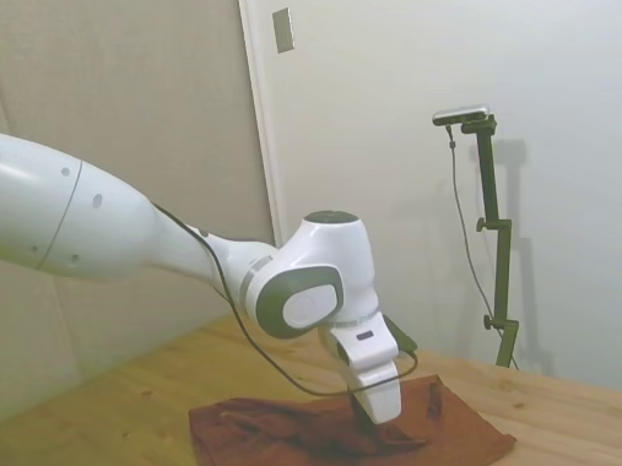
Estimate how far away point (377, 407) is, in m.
0.585
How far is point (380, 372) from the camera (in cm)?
58.3
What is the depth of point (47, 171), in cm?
40.1
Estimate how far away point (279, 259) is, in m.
0.558
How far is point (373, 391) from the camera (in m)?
0.579
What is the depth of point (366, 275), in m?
0.593
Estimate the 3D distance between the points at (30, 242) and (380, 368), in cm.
39.7
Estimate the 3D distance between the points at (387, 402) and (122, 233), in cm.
36.4
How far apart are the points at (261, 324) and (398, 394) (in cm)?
19.1
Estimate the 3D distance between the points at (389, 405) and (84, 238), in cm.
39.3
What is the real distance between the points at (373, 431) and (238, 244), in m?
0.342
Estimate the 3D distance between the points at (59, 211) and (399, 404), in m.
0.431
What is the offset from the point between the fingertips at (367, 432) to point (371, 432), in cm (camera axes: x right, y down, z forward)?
0.4, -0.3, -0.9
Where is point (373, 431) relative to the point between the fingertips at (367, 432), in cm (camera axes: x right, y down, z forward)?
0.8, -0.5, -0.9
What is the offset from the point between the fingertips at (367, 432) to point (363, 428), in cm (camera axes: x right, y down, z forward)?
-0.8, -1.2, -1.9
